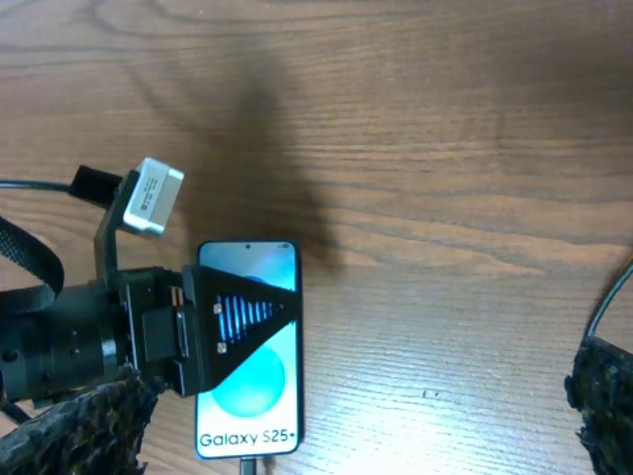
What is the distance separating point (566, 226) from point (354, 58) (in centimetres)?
20.1

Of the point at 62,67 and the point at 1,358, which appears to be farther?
the point at 62,67

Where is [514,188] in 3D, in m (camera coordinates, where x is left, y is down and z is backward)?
(-0.133, -0.033, -0.279)

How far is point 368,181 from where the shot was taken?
322 millimetres

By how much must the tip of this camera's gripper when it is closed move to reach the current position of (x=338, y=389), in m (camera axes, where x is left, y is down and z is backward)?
(-0.011, 0.078, -0.220)

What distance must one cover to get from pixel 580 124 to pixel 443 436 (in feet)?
0.736

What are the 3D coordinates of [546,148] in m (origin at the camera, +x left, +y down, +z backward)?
(-0.153, -0.059, -0.273)

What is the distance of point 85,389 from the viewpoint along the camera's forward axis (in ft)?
0.761

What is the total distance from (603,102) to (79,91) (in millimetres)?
484

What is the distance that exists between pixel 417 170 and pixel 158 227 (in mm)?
178

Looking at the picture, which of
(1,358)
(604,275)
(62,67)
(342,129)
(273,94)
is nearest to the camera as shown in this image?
(1,358)

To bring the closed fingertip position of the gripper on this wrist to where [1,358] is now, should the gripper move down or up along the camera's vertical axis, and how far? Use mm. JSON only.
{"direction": "down", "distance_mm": 22}

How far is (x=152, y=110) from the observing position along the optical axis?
0.420 m

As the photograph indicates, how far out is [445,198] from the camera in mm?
297

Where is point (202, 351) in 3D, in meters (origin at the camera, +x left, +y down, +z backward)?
(0.058, 0.058, -0.222)

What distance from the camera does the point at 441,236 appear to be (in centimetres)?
29.5

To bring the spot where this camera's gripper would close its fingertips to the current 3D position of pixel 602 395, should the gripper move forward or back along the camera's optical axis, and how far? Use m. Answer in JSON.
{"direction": "back", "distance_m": 0.017}

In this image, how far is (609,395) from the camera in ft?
0.246

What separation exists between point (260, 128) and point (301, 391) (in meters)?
0.214

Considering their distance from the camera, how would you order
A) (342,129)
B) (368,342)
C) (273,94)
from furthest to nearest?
(273,94), (342,129), (368,342)

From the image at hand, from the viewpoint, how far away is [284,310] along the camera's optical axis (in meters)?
0.267

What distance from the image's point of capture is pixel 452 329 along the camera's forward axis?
11.27 inches

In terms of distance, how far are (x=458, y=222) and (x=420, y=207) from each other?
29 millimetres

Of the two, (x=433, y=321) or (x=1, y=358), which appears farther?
(x=433, y=321)

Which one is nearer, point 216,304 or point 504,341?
point 216,304

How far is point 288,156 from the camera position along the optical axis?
35.2cm

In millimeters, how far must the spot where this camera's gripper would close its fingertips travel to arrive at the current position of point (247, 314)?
163
